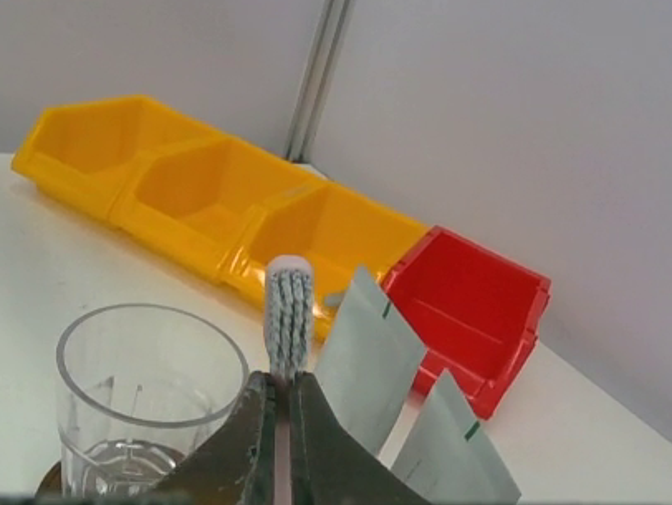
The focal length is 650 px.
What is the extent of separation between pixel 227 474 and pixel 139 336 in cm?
23.9

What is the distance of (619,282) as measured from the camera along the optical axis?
2.129 feet

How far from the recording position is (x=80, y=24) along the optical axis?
73.1cm

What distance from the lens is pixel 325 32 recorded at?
924 millimetres

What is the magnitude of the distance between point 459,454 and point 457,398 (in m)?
0.017

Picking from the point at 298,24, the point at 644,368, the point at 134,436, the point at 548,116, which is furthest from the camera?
the point at 298,24

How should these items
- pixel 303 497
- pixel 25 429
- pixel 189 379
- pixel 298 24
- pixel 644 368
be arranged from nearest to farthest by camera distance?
pixel 303 497 → pixel 189 379 → pixel 25 429 → pixel 644 368 → pixel 298 24

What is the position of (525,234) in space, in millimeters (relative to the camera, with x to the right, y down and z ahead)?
(206, -18, 725)

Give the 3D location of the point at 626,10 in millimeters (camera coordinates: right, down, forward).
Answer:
(268, -222, 636)

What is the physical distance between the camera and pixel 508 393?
56.5 cm

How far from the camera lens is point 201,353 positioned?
31.2cm

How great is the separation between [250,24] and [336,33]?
0.131m

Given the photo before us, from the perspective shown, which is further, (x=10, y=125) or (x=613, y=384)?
(x=10, y=125)

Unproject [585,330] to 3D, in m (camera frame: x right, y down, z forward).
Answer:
(0.256, 0.082, 0.677)

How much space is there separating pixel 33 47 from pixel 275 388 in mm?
714

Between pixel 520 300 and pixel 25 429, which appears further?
pixel 520 300

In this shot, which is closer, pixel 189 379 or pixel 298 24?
pixel 189 379

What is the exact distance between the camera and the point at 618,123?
25.36 inches

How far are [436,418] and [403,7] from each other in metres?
0.740

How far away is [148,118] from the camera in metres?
0.706

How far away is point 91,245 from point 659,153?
52.1cm

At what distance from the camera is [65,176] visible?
576 mm

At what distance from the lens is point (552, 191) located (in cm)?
70.0
